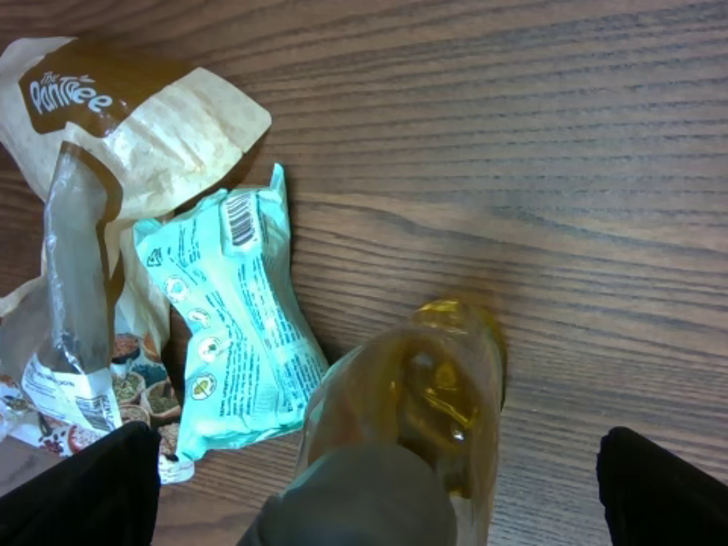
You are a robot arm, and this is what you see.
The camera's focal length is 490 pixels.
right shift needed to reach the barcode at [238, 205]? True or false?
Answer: false
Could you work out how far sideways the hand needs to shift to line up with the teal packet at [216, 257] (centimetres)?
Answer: It's 7.7 cm to the left.
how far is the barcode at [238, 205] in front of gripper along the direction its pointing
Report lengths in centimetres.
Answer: Around 14.1 cm to go.
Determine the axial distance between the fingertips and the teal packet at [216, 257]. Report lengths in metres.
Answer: Roughly 0.124 m ahead of the tips.
